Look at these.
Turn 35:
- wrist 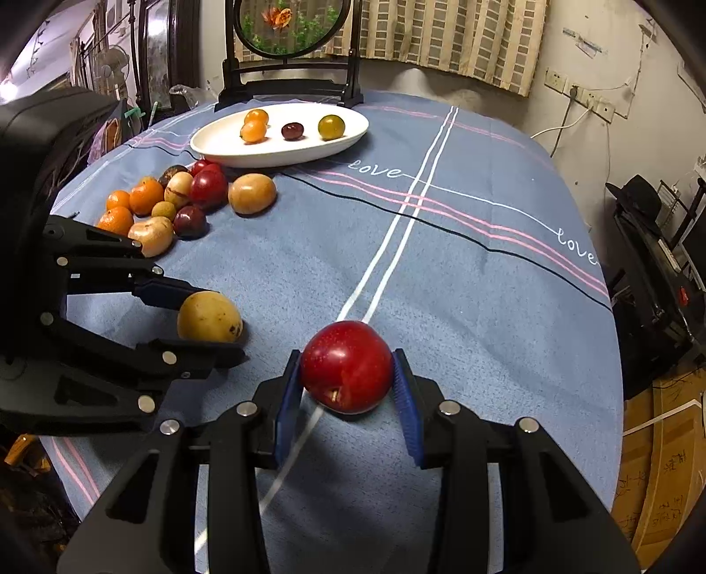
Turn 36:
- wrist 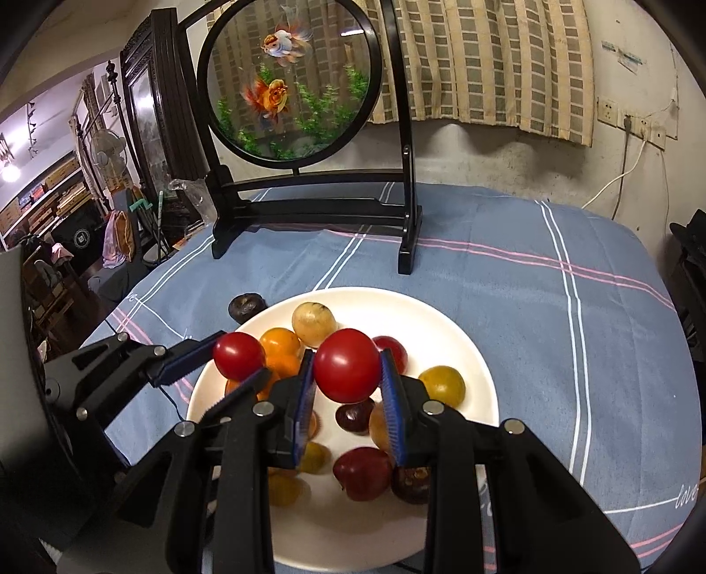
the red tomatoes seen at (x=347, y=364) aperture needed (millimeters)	27
